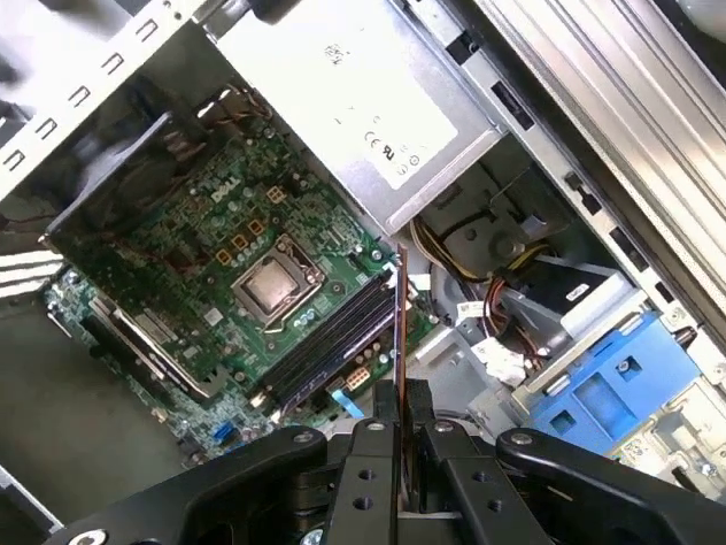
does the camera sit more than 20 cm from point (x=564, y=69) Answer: yes
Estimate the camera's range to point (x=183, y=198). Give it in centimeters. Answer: Depth: 37.4 cm.
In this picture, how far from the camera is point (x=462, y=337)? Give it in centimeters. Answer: That's 36.4 cm.
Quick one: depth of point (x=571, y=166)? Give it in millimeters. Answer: I'd say 220 mm.
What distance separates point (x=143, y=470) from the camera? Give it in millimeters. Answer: Looks like 345 mm.
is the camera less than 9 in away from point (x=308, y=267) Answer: no
